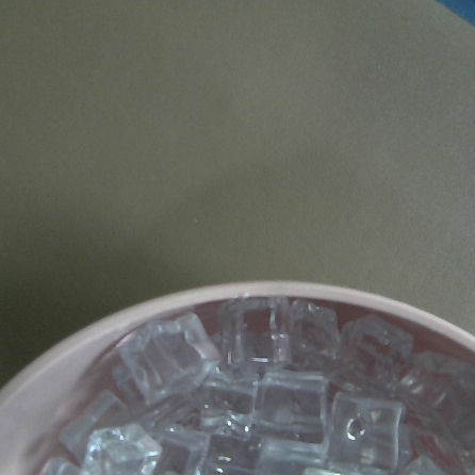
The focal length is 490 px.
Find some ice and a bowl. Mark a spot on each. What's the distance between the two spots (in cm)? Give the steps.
Ice: pixel (169, 356), depth ≈ 16.7 cm
Bowl: pixel (2, 451), depth ≈ 15.0 cm
Difference in the image plane ≈ 5.4 cm
Depth difference = 16.7 − 15.0 = 1.7 cm
Straight-line distance = √(difference in the image plane² + depth difference²) = √(5.4² + 1.7²) = 5.7 cm
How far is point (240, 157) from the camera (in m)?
0.217
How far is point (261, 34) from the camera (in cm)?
21.1
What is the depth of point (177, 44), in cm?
21.1
